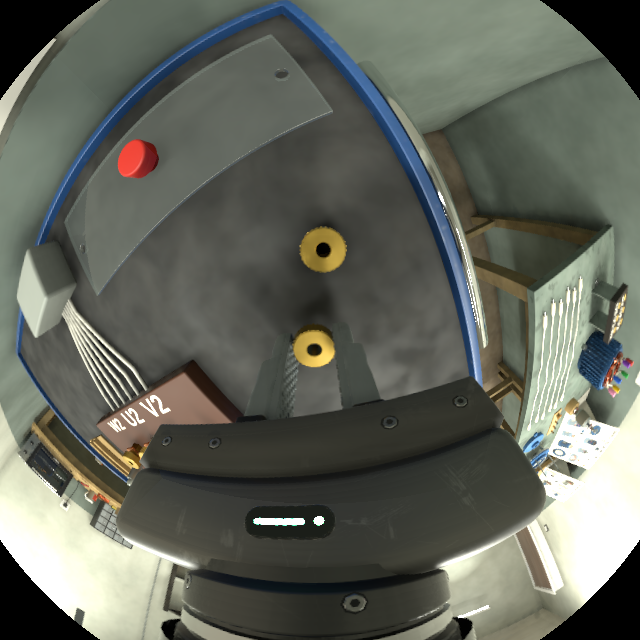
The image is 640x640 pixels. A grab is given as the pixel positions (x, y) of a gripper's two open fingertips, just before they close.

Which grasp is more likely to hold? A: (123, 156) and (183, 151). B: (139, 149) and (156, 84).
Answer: A

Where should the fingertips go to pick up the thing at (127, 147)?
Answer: [[138, 193], [162, 131]]

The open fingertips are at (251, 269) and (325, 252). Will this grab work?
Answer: No

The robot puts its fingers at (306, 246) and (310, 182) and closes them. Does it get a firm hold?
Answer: No

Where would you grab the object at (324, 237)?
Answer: [[285, 259], [360, 238]]

